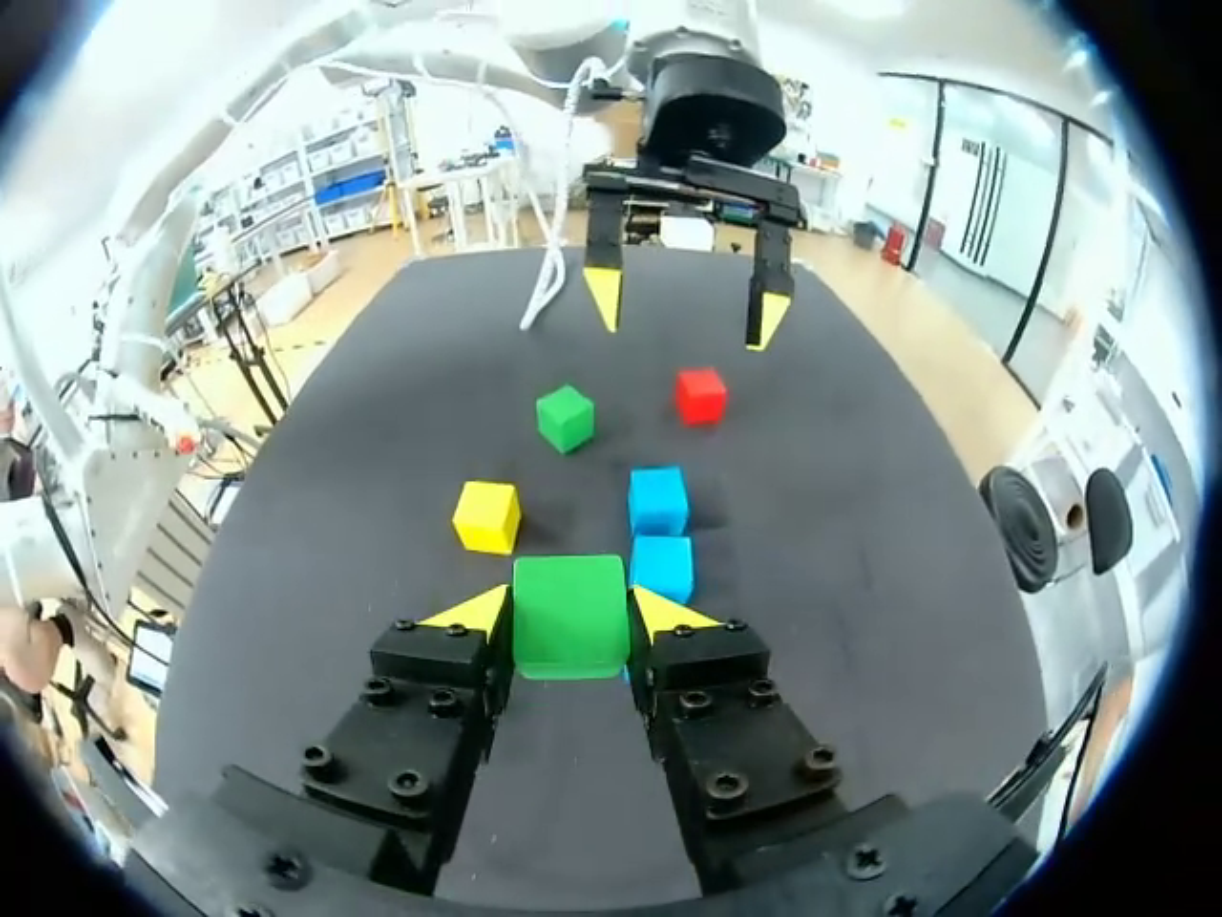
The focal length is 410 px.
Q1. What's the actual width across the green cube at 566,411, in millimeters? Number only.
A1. 39

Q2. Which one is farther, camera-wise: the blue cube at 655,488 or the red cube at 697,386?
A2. red cube

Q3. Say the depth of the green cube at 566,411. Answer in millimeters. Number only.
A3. 274

